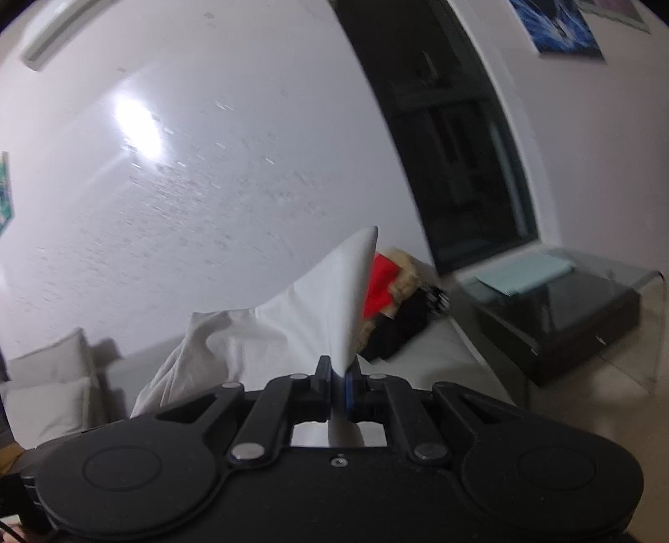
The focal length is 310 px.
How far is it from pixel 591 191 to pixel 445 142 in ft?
2.134

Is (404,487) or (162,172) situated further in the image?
(162,172)

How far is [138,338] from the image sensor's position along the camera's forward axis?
1030mm

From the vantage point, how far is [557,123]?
32.98 inches

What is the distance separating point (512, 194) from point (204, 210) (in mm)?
1121

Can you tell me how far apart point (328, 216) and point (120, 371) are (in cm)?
98.1

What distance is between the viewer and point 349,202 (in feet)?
3.045

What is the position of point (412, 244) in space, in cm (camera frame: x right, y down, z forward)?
(22.3, -14.3, 95.6)

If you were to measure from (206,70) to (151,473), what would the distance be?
121.1cm

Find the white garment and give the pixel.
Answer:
[293, 326]

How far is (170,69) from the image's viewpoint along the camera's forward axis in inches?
31.97

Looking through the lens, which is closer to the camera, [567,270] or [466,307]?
[567,270]

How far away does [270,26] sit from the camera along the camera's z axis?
790mm

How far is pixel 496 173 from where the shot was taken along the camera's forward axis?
100.8 centimetres

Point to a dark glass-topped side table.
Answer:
[565, 309]

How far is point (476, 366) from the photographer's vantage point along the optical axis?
543 mm

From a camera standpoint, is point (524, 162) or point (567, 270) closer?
point (567, 270)

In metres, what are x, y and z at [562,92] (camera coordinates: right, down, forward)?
(0.865, -0.776, 0.803)

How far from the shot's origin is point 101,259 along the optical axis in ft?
3.151
